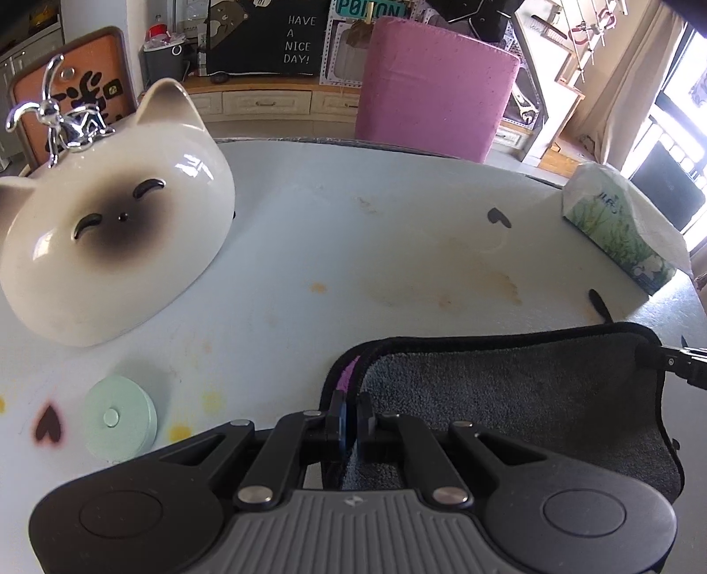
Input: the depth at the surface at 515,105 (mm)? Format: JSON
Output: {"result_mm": 1485}
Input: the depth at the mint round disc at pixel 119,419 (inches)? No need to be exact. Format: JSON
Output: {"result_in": 6}
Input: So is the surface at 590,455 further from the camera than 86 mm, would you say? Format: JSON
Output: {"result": true}
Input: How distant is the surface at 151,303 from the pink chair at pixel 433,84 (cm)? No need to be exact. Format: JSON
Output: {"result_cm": 156}
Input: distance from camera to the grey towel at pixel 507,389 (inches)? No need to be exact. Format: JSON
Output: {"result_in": 8}
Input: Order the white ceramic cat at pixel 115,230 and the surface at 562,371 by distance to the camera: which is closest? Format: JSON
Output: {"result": "white ceramic cat at pixel 115,230"}
